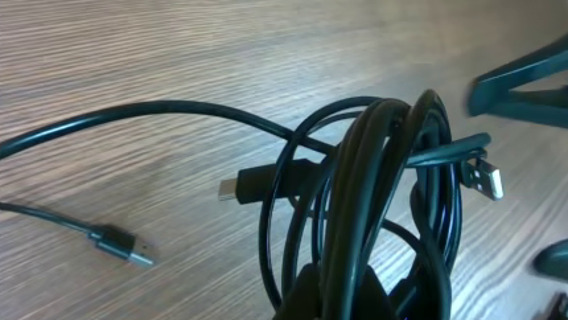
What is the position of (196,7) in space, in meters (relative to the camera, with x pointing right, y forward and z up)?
(-0.058, 0.288, 0.102)

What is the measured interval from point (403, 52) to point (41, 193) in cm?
32.2

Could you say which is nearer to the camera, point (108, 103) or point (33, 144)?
point (33, 144)

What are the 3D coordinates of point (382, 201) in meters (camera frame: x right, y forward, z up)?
(0.020, 0.084, -0.008)

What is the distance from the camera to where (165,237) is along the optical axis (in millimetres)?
259

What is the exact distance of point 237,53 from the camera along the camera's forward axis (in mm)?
301

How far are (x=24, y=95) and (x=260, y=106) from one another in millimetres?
137

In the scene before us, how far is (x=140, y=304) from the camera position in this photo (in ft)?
0.813

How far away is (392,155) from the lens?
0.089 m

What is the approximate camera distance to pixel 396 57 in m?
0.401

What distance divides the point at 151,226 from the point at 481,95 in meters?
0.190

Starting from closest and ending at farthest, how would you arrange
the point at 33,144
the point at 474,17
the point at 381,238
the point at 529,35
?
1. the point at 33,144
2. the point at 381,238
3. the point at 474,17
4. the point at 529,35

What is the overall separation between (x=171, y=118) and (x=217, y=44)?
0.062 metres

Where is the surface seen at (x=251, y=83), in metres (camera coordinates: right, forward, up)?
(-0.022, 0.305, 0.054)

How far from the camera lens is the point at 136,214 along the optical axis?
252 millimetres

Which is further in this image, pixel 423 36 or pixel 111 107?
pixel 423 36

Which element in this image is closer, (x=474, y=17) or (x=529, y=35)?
(x=474, y=17)

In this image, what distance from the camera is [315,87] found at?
0.337 meters

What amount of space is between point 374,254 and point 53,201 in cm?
23.1

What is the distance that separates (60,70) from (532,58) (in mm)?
229

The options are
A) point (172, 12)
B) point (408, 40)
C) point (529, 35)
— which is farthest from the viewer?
point (529, 35)

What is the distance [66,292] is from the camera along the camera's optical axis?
23.0 cm

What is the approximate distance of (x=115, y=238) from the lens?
24.2cm
